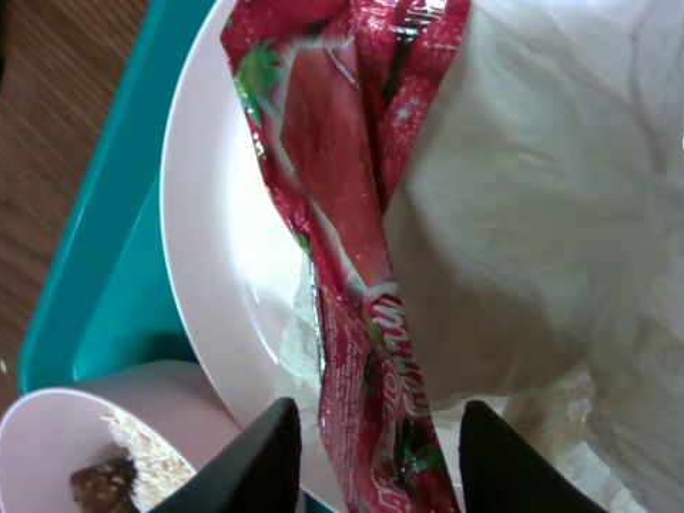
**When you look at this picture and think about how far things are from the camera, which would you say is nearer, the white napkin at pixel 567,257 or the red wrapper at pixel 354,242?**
red wrapper

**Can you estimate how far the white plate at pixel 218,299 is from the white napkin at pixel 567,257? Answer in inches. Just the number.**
4.4

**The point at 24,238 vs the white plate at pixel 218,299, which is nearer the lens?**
white plate at pixel 218,299

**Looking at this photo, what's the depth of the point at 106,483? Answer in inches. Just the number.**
7.5

